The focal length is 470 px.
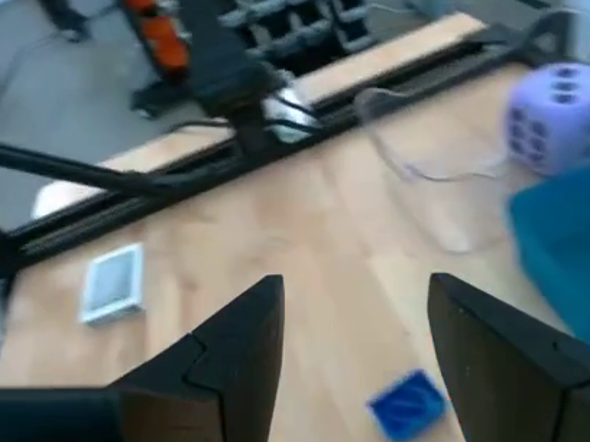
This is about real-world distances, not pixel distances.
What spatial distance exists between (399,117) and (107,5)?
2304mm

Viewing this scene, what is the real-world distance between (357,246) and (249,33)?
1855 millimetres

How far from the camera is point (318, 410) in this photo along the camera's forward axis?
1.212ft

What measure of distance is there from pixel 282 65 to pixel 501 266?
6.422ft

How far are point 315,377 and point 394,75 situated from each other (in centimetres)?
43.6

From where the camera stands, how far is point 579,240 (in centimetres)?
39.6

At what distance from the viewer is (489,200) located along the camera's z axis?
1.510ft

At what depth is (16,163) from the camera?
1.750ft

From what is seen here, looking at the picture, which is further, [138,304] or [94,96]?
[94,96]

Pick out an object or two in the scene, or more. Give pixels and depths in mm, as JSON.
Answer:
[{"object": "blue brick", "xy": [407, 403], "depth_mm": 331}]

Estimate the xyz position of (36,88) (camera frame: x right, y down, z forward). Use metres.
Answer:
(-1.980, -1.017, 3.605)

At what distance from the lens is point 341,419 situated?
359 mm

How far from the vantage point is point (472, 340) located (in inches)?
3.18

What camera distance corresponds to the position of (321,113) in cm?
63.9

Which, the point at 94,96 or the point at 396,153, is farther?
the point at 94,96

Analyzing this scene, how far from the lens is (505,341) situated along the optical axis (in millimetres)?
69

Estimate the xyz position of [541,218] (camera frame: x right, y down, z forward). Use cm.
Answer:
(20.8, -0.2, 38.4)

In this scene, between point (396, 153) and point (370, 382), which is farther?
point (396, 153)
